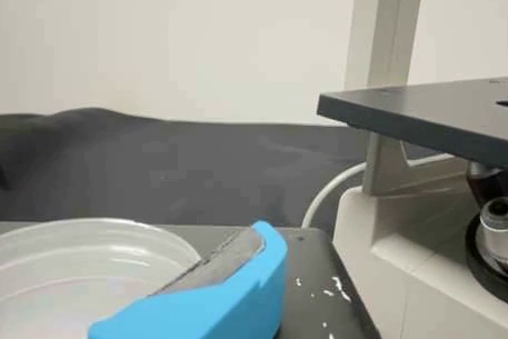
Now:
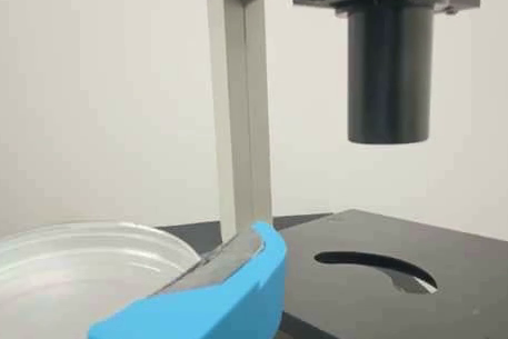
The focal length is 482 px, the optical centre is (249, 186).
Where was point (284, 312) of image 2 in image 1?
[497, 144]
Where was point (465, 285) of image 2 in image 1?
out of view
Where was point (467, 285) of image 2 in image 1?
out of view
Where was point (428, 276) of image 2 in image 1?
out of view
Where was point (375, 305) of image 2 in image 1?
out of view
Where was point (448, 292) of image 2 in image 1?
out of view
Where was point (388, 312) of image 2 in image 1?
out of view
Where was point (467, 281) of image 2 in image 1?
out of view
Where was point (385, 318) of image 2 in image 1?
out of view
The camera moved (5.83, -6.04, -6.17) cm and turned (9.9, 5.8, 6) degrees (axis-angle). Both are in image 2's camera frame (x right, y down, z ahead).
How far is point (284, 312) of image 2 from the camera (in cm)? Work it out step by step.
Match in image 1: (497, 144)
Lens distortion: small
Corrected for the turn = (497, 144) rotated by (-9.9, -5.8, -6) degrees = (436, 205)
Shift in x = 436 - 284 = 152 px
Pixels from centre = 436 - 249 = 187 px
Depth = (focal length * move right - pixels from centre * move ahead) / shift = (482 * 5.83 - 187 * (-6.17)) / 152 = (2810.06 - (-1153.79)) / 152 = 3963.85 / 152 = 26.1 cm
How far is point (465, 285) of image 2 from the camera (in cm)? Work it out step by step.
Match in image 1: out of view, so can't triangulate
Depth: about 28.4 cm
